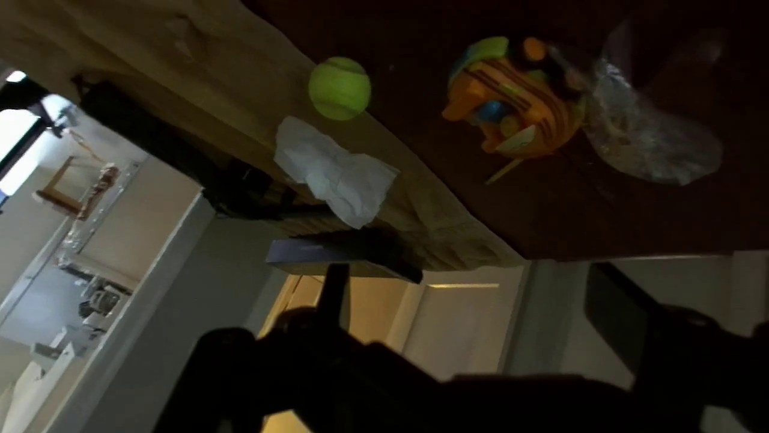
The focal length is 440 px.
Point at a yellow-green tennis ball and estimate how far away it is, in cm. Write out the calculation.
Location: (340, 88)
Endpoints: (307, 88), (370, 88)
Span in the image = 370 - 307 = 63 px
Real span ≈ 6.3 cm
Depth = focal length × real span / span in the image = 440 × 6.3 / 63 = 44.0 cm
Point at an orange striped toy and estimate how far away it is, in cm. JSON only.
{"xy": [516, 99], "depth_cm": 35.4}
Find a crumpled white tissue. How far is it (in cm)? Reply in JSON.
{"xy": [336, 171], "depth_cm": 59.4}
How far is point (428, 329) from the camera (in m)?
2.470
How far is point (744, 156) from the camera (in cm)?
38.5
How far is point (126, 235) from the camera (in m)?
2.640
